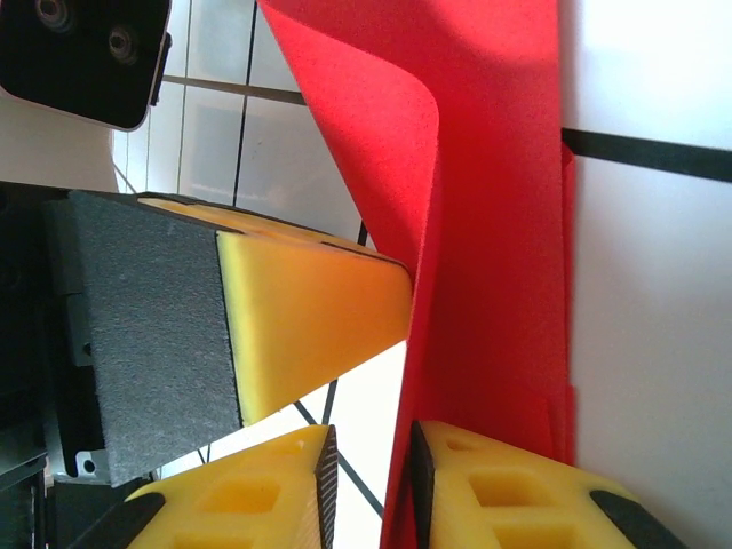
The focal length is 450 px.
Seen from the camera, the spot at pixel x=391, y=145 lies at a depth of 11.0 centimeters.
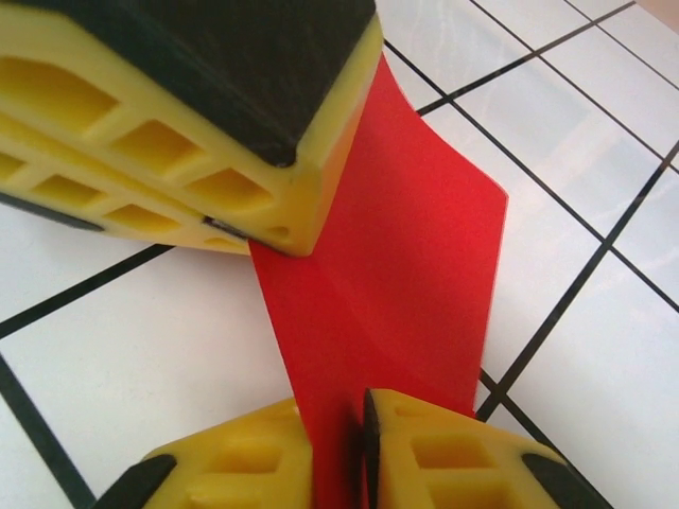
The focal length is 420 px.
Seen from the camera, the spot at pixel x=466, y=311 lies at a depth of 14.1 centimeters.
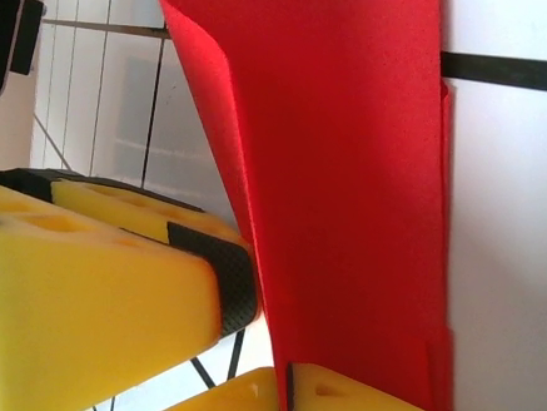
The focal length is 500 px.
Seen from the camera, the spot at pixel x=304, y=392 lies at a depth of 7.7 centimeters.
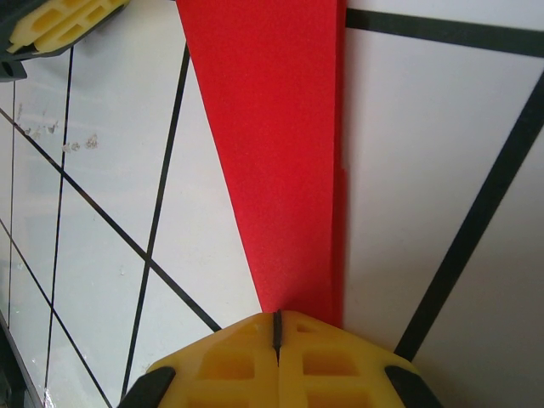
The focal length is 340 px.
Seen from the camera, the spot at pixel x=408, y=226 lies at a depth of 7.2 centimeters.
